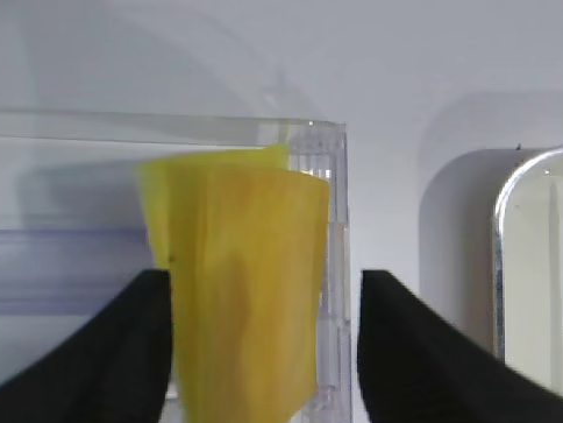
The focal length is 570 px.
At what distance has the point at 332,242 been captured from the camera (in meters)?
0.239

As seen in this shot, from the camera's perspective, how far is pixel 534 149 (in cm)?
24.6

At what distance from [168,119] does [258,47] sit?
0.162 ft

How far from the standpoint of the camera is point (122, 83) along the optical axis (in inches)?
9.35

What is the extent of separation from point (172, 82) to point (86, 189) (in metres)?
0.058

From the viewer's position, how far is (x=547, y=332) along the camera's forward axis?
0.794 ft

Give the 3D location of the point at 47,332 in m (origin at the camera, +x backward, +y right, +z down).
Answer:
(-0.237, -0.097, 0.050)

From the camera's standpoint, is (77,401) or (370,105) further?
(370,105)

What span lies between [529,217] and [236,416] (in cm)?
15.1

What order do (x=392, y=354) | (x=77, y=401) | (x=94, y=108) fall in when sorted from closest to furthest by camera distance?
1. (x=77, y=401)
2. (x=392, y=354)
3. (x=94, y=108)

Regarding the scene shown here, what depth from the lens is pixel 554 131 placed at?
0.245m

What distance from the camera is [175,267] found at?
0.155 meters

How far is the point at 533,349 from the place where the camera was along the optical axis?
0.794ft

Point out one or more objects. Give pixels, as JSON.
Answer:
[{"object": "cheese", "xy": [240, 298]}]

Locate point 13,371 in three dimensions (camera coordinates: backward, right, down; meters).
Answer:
(-0.237, -0.110, 0.065)

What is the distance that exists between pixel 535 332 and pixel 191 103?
0.562 feet

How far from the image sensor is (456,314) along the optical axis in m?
0.243

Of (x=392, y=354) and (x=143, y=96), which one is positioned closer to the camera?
(x=392, y=354)
